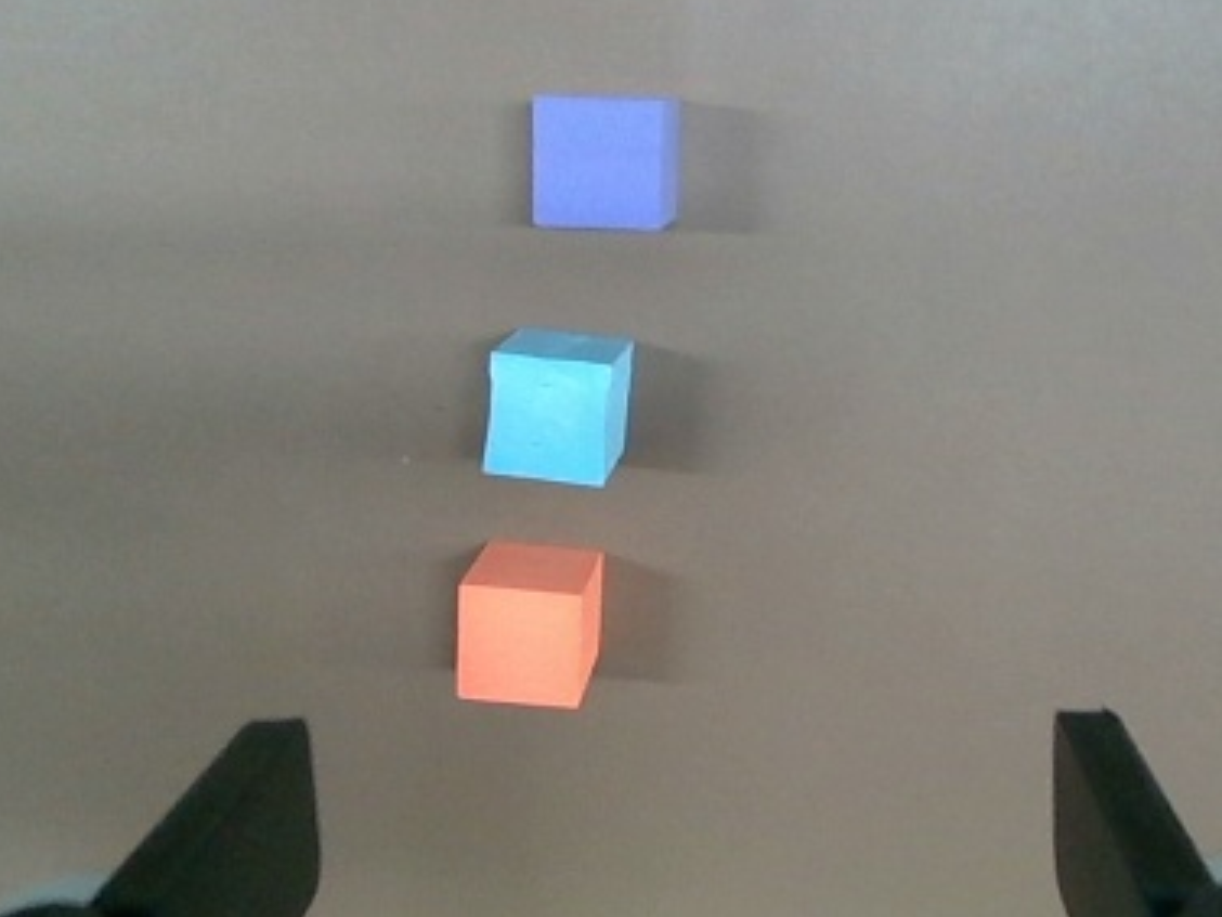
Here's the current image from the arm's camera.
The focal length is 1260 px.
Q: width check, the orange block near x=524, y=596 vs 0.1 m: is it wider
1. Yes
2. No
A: 2
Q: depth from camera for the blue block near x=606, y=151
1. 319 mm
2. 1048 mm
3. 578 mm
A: 3
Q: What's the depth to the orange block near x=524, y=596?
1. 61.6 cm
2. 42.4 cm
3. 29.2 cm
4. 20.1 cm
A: 1
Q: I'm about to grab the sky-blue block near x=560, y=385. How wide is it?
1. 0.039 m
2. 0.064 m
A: 2
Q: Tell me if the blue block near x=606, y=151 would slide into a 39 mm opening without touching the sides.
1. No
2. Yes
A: 1
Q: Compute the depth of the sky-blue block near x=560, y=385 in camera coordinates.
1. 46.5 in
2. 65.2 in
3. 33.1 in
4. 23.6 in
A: 4
